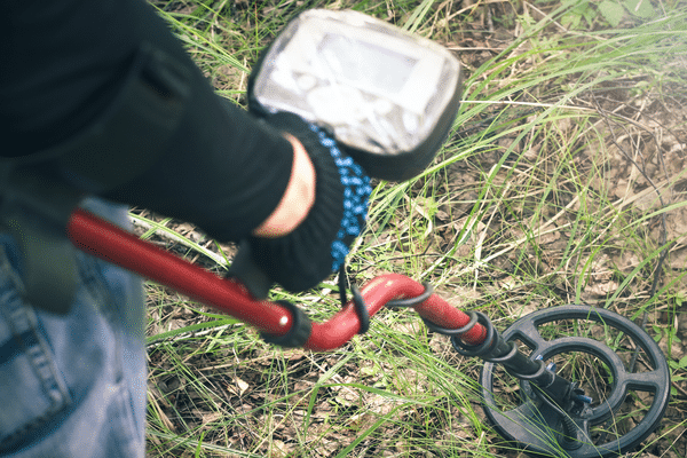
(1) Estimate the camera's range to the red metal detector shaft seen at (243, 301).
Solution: about 721 mm
